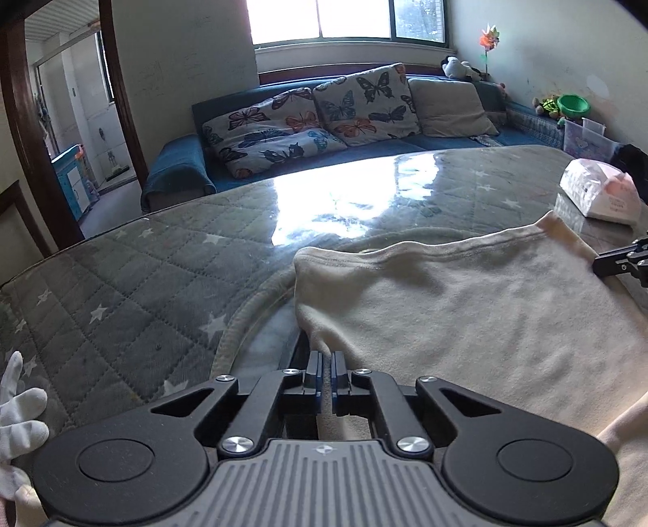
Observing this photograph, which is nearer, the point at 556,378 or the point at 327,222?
the point at 556,378

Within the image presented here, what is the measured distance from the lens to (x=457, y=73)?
5.558 ft

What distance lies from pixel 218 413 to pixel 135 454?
30 millimetres

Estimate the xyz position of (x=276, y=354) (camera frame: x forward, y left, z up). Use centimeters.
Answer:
(18.2, 3.1, -4.3)

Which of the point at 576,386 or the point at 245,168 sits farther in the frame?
the point at 245,168

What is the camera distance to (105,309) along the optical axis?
0.22 metres

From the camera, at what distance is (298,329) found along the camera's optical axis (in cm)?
19.6

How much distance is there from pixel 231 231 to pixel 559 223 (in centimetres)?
34.0

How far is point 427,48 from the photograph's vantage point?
209.0cm

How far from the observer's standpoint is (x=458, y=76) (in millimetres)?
1708

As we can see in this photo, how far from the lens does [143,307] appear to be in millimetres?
221

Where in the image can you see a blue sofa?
(391, 149)

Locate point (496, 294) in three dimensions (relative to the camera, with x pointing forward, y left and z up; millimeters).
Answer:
(198, -126, -6)

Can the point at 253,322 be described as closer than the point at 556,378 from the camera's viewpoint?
No

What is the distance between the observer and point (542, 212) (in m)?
0.28

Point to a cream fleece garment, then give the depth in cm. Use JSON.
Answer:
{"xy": [466, 308], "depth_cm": 18.8}

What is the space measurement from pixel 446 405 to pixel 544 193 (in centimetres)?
39.7

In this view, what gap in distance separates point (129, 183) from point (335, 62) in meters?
2.42

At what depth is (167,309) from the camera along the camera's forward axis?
8.53 inches
